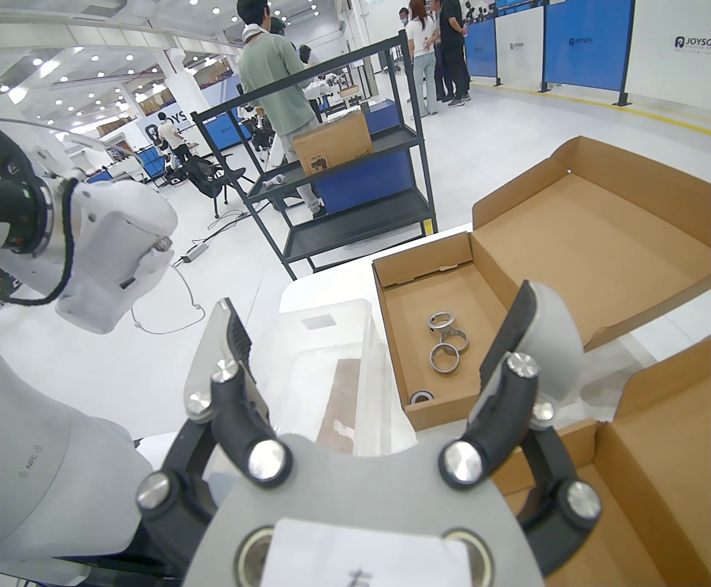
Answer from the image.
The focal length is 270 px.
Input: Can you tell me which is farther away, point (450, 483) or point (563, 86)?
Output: Point (563, 86)
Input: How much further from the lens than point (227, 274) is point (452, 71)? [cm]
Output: 175 cm
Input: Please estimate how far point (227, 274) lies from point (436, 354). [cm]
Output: 242 cm
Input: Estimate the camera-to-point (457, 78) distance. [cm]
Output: 420 cm
